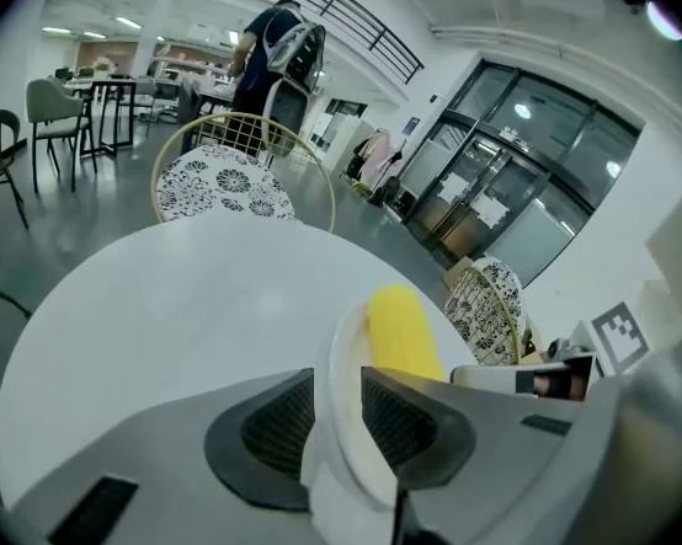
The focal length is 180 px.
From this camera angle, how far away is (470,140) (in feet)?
9.183

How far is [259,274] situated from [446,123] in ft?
16.184

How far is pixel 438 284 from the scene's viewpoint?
8.284 feet

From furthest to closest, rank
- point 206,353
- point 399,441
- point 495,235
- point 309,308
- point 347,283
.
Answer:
point 495,235 → point 347,283 → point 309,308 → point 206,353 → point 399,441

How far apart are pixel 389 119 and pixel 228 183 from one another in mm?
4893

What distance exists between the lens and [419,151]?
3.570m

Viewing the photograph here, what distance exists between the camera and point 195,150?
1.270ft

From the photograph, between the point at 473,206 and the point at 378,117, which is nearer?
the point at 473,206

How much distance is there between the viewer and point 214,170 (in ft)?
1.447

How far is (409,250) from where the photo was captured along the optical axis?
2.842 m

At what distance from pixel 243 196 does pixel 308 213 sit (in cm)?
173.2

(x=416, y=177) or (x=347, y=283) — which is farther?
(x=416, y=177)

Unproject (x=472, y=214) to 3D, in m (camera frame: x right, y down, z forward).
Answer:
(2.324, -1.045, 2.873)

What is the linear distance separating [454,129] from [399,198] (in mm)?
1927

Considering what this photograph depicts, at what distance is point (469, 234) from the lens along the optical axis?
2.903m

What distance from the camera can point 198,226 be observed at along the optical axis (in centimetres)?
15.5

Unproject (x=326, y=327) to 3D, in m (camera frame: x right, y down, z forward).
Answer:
(-0.013, 0.051, 0.167)

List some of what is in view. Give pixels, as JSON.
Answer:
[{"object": "corn", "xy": [401, 332]}]
